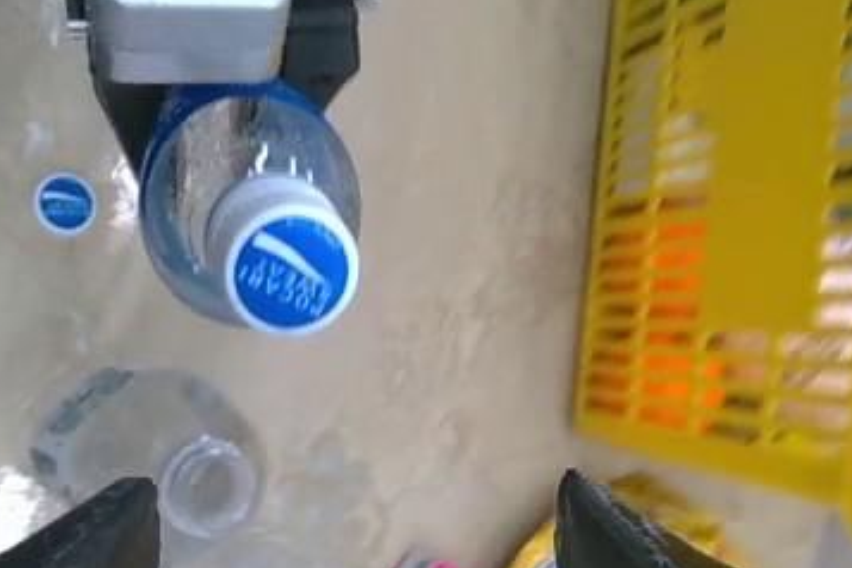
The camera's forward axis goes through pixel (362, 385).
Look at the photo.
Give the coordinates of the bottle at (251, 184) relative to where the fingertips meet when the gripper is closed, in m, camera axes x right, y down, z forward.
[-0.023, -0.062, 0.059]
